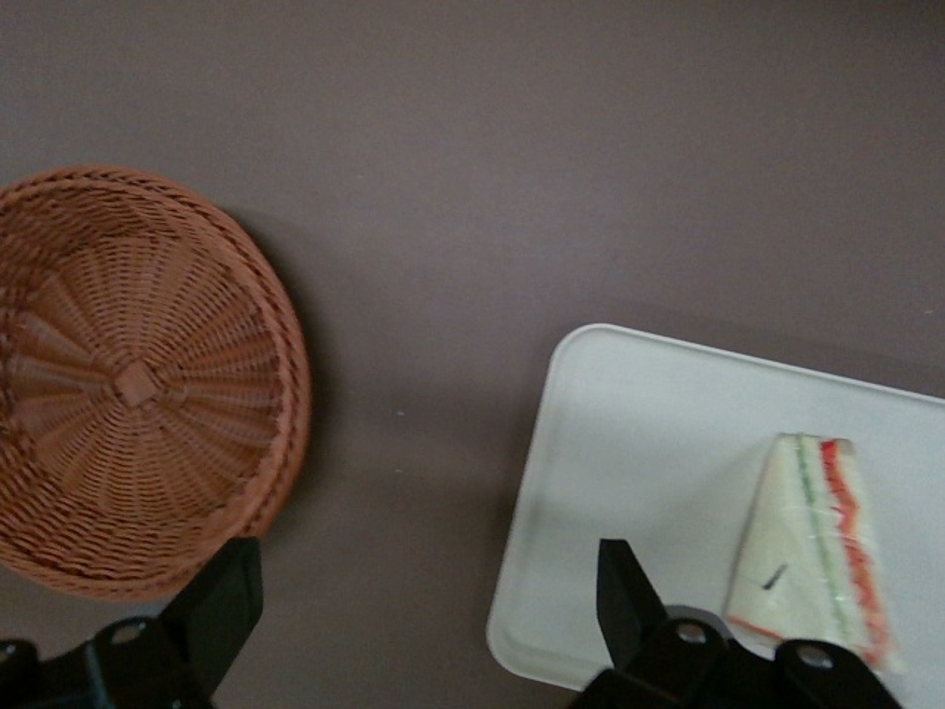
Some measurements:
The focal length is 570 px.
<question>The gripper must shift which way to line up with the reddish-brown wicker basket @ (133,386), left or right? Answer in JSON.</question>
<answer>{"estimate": "left"}</answer>
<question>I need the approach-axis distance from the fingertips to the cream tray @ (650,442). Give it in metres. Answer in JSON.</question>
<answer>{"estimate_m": 0.236}</answer>
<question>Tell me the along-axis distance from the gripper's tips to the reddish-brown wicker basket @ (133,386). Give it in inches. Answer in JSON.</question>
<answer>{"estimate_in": 10.4}</answer>
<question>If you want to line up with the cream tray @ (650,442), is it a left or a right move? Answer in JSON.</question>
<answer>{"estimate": "right"}</answer>
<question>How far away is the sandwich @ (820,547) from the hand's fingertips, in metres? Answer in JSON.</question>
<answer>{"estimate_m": 0.275}</answer>
